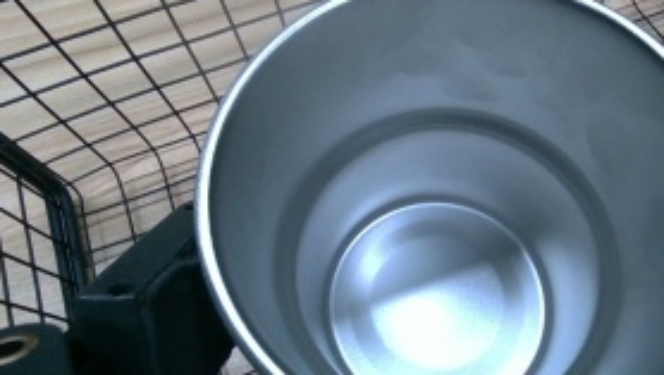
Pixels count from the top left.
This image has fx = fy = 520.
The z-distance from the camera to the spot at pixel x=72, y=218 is 17.1cm.
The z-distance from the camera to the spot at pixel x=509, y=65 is 9.0cm.
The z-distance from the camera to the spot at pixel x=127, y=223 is 17.1cm.
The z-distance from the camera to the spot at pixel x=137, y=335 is 6.6cm.
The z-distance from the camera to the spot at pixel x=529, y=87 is 9.1cm.
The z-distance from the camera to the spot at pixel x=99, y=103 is 19.4cm.
